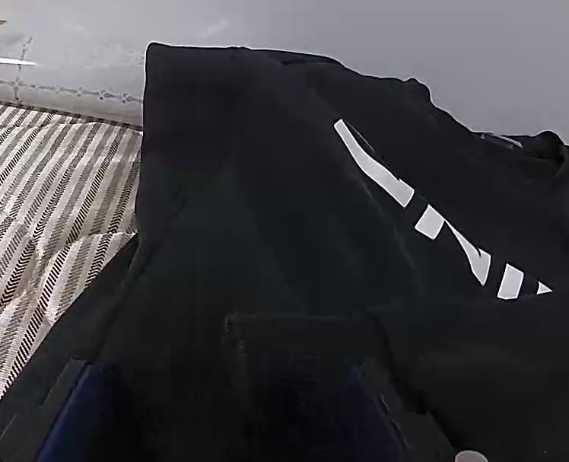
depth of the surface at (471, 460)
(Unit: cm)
It's about 7.5 centimetres away.

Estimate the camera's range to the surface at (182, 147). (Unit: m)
The surface at (182, 147) sits about 0.209 metres away.

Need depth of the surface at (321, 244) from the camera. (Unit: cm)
Its depth is about 18.8 centimetres.

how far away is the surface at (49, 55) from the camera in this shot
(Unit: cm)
That's 24.5 centimetres.

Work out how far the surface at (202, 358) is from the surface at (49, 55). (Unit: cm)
About 21.5 centimetres.

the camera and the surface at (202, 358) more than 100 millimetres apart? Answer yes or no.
Yes

